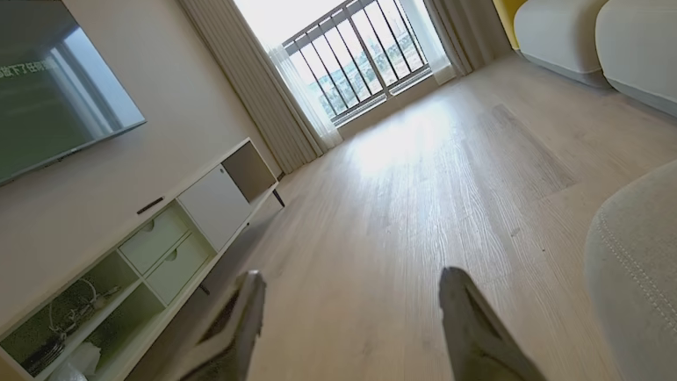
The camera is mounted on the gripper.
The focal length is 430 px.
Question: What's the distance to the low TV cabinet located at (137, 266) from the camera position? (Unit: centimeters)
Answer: Around 158.9 cm.

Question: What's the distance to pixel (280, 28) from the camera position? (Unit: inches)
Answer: Around 148.4 in.

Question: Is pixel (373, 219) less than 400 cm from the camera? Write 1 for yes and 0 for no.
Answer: 1

